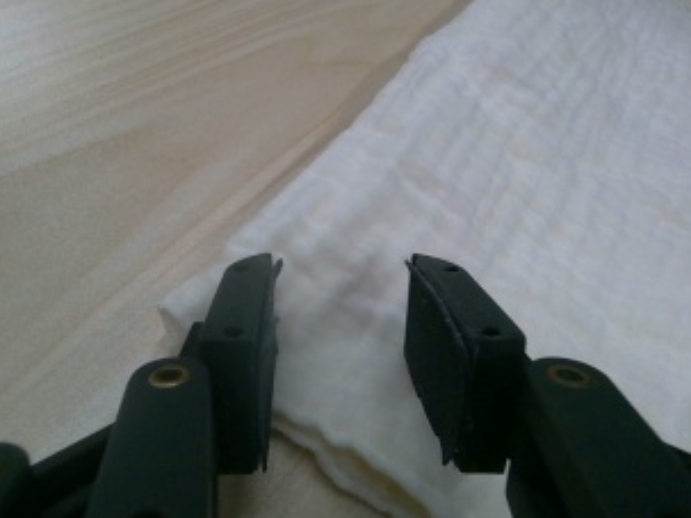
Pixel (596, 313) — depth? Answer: about 13.3 centimeters
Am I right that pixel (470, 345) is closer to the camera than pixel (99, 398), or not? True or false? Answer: true
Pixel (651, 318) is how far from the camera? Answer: about 14.3 centimeters
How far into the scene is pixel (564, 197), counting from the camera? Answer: about 16.8 centimeters
